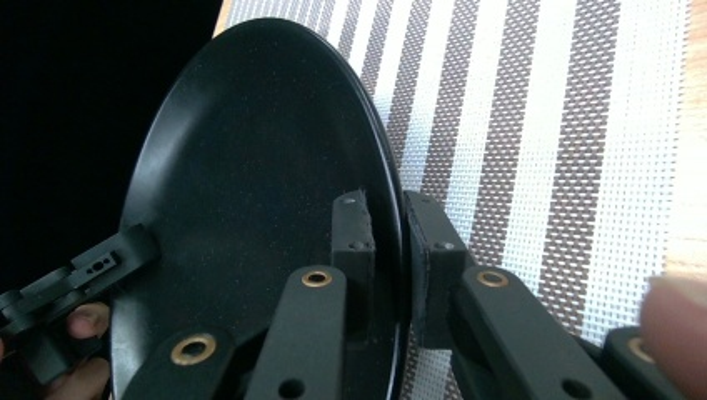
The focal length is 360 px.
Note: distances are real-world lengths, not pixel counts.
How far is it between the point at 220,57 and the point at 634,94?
0.573ft

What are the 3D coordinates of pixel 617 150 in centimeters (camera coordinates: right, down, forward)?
(7.2, -1.3, 9.7)

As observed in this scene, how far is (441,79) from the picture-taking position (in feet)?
0.469

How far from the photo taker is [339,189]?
0.125 meters

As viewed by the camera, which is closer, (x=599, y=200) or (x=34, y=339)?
(x=599, y=200)

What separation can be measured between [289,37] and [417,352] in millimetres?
125

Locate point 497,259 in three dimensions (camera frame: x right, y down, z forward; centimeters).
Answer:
(4.5, 1.8, 11.1)

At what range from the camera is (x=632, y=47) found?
101 mm

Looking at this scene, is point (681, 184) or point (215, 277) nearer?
point (681, 184)

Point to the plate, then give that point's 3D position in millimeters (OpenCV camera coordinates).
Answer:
(250, 167), at (-52, -16, 185)

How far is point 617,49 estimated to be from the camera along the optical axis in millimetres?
103

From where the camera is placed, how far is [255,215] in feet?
0.586

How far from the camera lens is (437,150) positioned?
136 millimetres

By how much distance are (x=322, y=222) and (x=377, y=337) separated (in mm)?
56

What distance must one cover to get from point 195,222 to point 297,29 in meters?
0.127

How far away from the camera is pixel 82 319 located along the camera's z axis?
0.208 m

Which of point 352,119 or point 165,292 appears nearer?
point 352,119

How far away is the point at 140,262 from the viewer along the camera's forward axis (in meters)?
0.210
